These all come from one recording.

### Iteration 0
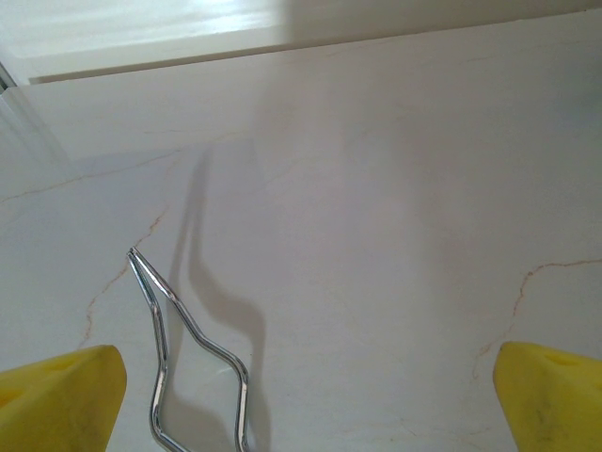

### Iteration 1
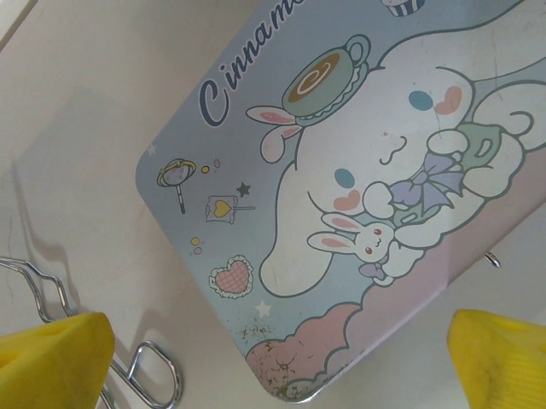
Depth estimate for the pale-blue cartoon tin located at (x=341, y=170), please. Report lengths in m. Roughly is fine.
It's about 0.12 metres away.

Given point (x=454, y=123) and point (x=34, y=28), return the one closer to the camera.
Point (x=454, y=123) is the nearer one.

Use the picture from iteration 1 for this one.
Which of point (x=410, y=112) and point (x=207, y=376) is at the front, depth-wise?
Closer: point (x=410, y=112)

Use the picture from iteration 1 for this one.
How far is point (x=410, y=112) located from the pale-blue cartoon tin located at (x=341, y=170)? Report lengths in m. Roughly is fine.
About 0.03 metres apart.

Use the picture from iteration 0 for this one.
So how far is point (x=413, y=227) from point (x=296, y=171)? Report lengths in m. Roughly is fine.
I'd say 0.09 metres.

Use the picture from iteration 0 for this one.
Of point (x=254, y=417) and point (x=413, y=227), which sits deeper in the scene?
Point (x=413, y=227) is deeper.

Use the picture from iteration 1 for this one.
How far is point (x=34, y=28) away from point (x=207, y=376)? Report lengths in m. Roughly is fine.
My estimate is 0.44 metres.

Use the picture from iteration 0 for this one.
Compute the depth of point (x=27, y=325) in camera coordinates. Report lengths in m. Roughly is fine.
I'd say 0.19 metres.

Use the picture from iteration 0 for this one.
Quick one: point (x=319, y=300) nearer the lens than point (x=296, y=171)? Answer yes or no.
yes

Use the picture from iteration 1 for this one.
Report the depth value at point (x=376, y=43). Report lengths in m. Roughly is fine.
Around 0.12 metres.

